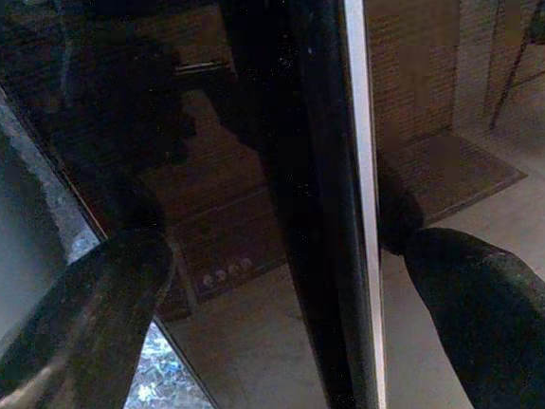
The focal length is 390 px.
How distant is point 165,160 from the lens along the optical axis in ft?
0.280

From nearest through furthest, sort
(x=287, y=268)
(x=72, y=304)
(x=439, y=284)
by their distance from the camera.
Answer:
(x=72, y=304)
(x=439, y=284)
(x=287, y=268)

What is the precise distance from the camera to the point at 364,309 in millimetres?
109

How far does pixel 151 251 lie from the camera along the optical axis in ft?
0.274

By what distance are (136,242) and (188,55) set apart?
0.131 ft

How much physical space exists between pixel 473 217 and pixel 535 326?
51mm

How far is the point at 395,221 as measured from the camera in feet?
0.328

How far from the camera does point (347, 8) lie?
6.5 centimetres

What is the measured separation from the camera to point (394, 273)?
10.8cm

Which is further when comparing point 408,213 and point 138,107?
point 408,213

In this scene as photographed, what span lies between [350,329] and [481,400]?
5.0 centimetres

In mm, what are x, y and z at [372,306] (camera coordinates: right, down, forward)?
(28, 29, 108)

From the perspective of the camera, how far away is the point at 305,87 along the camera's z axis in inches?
2.95

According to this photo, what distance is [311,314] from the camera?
0.128 metres

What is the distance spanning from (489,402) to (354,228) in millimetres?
43

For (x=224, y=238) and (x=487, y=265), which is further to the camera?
(x=224, y=238)

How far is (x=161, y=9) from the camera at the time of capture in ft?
0.222

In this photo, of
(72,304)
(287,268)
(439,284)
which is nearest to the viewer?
(72,304)

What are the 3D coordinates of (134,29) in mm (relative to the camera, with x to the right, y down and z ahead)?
(-25, -31, 69)

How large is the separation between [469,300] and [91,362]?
0.069 meters

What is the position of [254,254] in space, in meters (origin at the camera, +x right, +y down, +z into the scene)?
(-0.005, 0.014, 0.110)

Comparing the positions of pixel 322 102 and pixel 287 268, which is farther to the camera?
pixel 287 268
